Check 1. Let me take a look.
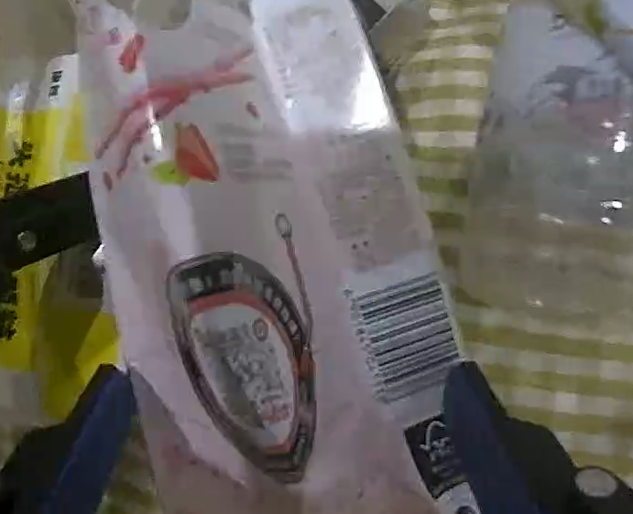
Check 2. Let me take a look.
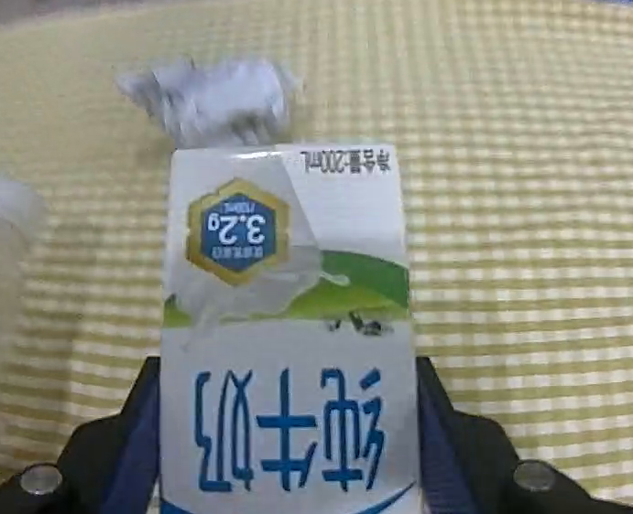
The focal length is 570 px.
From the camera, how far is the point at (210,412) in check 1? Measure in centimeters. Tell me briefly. It's roughly 11.4 centimetres from the lens.
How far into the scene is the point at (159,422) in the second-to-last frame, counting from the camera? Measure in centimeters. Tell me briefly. The camera is 11.4 centimetres from the point at (159,422) in the second-to-last frame.
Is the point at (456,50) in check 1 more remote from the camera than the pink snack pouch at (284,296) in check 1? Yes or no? Yes
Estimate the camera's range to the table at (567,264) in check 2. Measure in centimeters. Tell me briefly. 24.6 centimetres, roughly.
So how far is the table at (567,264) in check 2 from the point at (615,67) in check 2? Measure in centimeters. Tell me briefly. Looks like 15.2 centimetres.
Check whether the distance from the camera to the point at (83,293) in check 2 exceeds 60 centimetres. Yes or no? No
